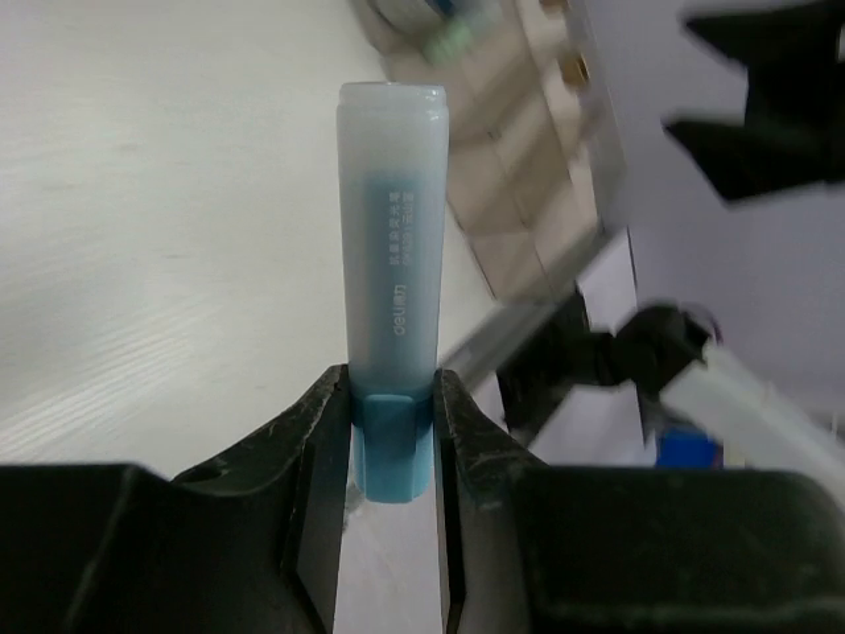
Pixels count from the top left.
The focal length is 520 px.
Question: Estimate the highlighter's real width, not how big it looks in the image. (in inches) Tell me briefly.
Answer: Close to 0.8 in.

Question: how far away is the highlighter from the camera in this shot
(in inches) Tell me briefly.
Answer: 4.2 in or so.

